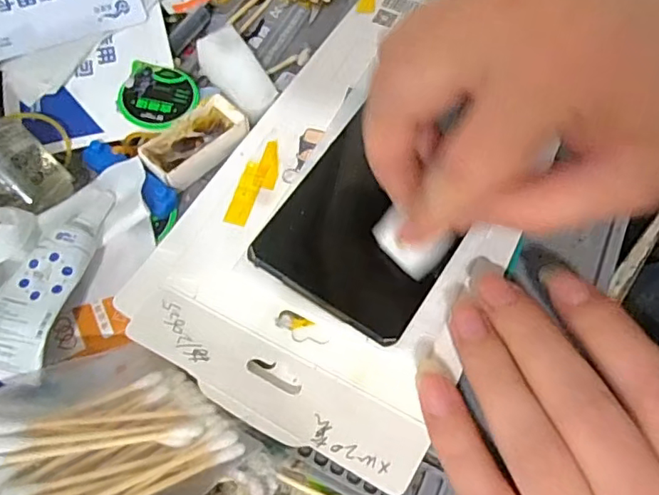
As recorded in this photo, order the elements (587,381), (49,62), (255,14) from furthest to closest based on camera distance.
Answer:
(255,14) → (49,62) → (587,381)

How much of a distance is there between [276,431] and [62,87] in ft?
0.632

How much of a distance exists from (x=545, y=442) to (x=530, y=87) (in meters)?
0.104

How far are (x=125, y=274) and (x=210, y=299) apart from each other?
0.127 ft

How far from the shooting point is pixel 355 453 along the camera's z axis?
0.624 feet

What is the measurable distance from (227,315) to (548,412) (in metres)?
0.119

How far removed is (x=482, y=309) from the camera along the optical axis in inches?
8.02

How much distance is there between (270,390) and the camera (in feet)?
0.654

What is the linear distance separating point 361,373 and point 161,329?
0.078 meters

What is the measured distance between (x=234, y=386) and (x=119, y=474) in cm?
4.7

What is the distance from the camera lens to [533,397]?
0.177 meters

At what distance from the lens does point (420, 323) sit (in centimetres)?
21.6

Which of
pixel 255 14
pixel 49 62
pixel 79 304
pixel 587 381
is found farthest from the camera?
pixel 255 14

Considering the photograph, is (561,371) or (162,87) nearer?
(561,371)

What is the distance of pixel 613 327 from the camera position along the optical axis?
0.185 m

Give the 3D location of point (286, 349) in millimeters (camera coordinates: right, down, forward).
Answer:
(-17, 39, 212)

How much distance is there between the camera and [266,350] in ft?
0.692

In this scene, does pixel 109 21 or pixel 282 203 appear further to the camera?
pixel 109 21

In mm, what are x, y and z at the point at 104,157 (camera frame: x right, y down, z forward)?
(-104, -42, 249)

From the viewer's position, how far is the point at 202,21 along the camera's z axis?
0.295 metres

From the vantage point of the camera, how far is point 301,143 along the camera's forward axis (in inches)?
9.96

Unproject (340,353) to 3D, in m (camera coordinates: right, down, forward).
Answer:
(0.004, 0.041, 0.212)

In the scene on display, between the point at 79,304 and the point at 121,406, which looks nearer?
the point at 121,406
